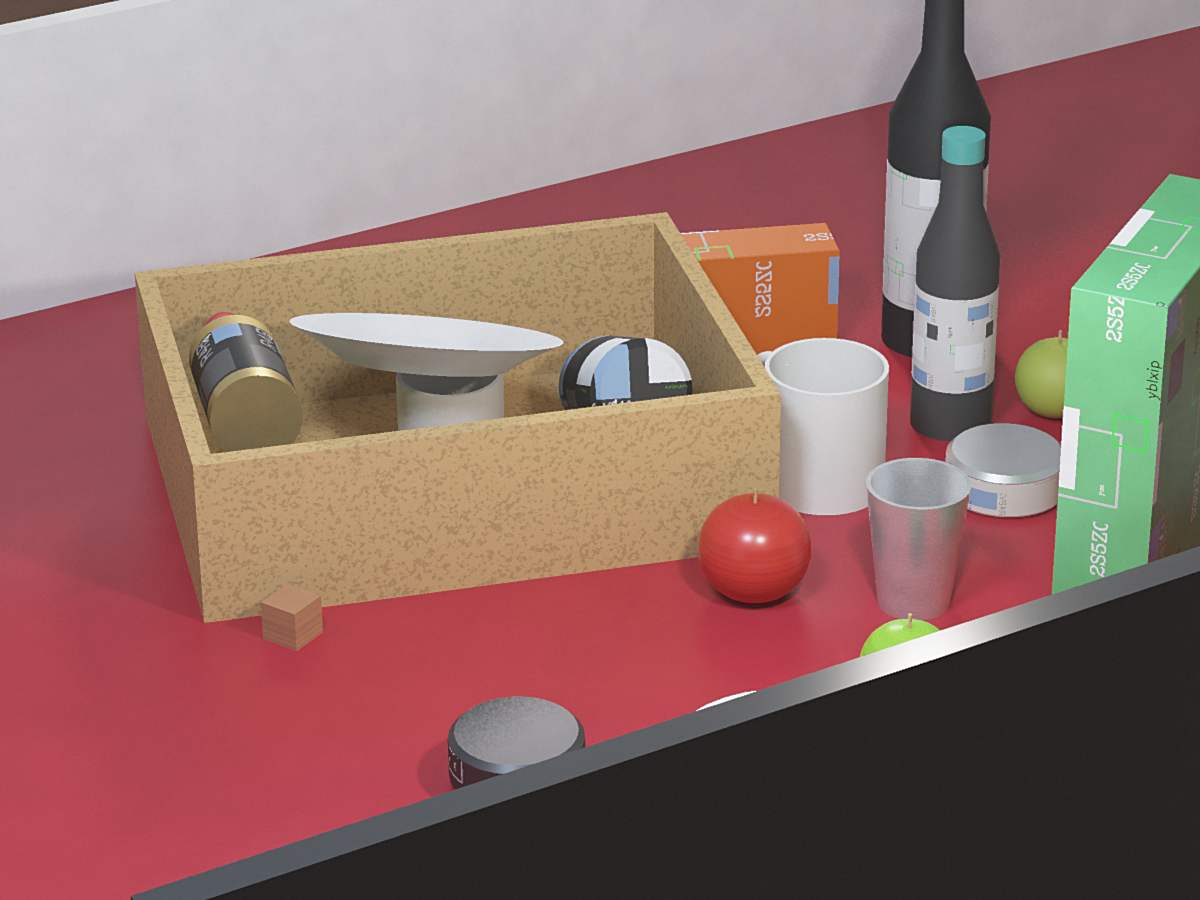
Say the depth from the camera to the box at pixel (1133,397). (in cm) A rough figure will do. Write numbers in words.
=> two hundred fifteen centimetres
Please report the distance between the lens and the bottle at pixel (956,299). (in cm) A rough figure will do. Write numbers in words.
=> two hundred fifty centimetres
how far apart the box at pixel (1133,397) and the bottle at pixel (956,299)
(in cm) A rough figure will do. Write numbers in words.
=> thirty-six centimetres
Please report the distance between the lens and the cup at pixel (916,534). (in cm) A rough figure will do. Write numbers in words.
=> two hundred thirty centimetres
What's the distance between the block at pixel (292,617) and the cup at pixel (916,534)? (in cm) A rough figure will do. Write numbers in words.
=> forty-one centimetres
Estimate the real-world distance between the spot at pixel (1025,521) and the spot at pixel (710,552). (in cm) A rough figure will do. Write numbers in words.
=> twenty-six centimetres
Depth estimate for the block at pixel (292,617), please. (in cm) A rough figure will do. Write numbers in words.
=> two hundred thirty centimetres
